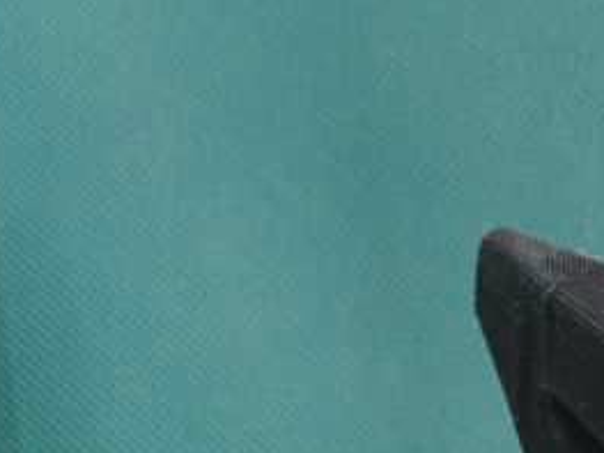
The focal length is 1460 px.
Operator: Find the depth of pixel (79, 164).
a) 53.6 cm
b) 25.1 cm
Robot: b
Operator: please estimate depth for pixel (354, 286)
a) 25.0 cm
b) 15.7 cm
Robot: a
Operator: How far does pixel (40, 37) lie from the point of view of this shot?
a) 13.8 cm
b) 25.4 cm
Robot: b
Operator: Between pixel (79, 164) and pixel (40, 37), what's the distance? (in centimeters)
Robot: 2.4 cm
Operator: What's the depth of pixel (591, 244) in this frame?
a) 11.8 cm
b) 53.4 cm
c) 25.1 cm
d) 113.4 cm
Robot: c
